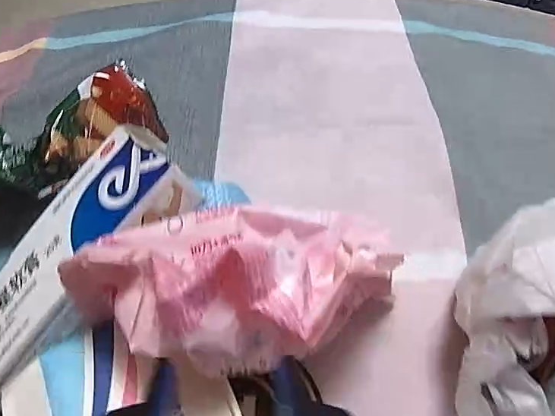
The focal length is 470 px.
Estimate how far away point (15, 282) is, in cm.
19.1
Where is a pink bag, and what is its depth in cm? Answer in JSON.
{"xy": [234, 289], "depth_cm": 14.4}
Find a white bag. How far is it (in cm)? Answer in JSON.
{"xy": [542, 265], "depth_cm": 13.8}
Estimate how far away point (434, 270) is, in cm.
20.8
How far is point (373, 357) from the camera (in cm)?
19.1
